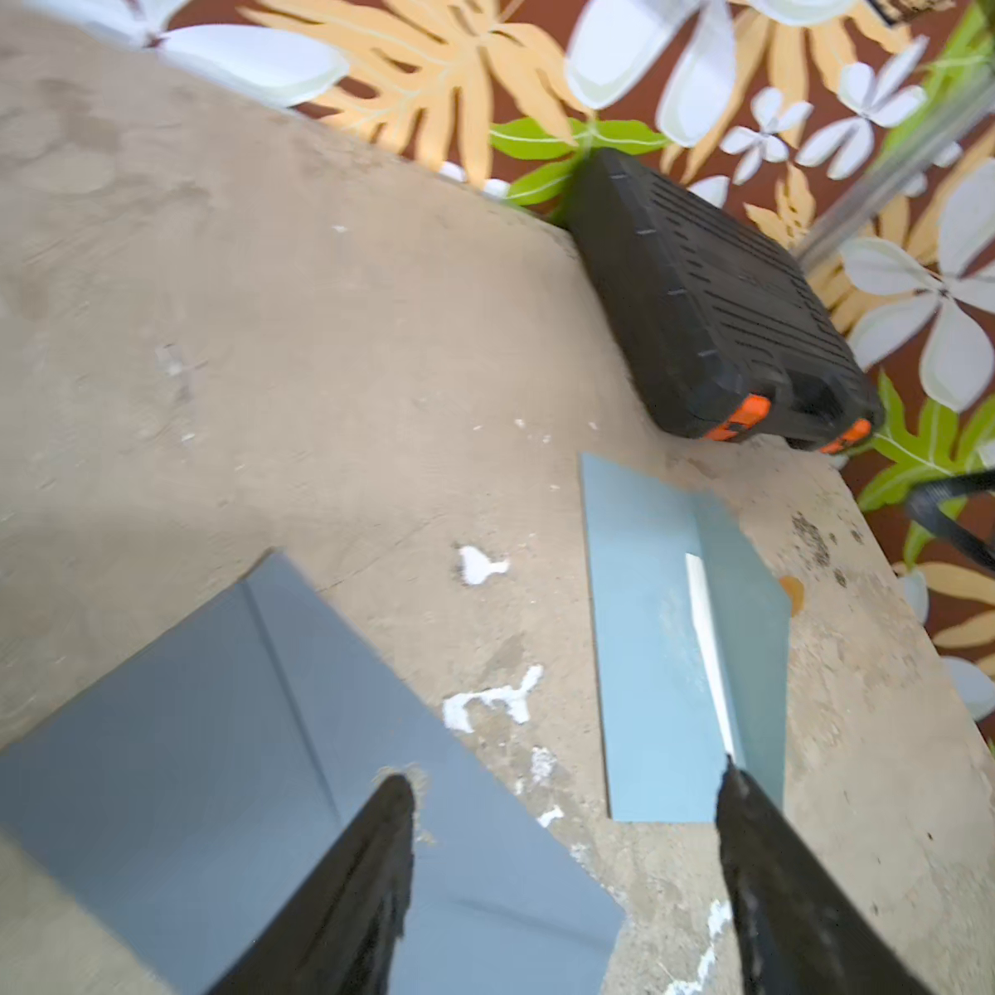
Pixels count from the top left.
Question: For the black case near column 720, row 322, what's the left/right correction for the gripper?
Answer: 12.5 cm right.

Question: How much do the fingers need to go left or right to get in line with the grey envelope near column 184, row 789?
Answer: 13.1 cm left.

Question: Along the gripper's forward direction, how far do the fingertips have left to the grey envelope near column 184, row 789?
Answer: 6.2 cm.

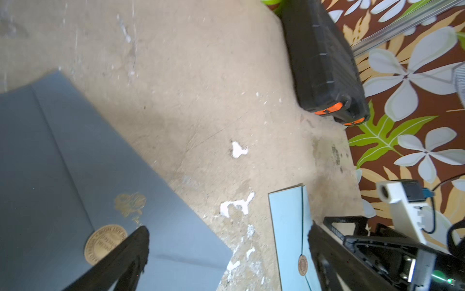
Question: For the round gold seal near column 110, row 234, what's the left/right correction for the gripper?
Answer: 9.0 cm left.

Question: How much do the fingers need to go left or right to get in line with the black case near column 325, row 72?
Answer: 19.3 cm right.

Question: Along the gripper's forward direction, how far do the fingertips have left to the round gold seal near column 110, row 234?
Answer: 1.7 cm.

